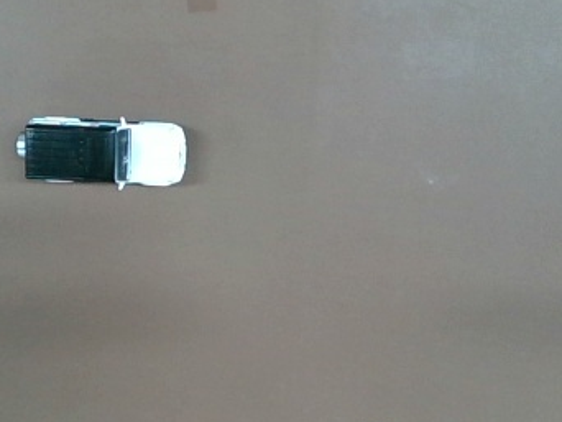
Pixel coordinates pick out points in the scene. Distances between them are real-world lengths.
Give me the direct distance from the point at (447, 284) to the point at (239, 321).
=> about 18.2 cm
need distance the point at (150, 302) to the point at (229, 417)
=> about 12.6 cm
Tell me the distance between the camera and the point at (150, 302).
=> about 54.7 cm
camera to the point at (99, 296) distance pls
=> about 54.2 cm
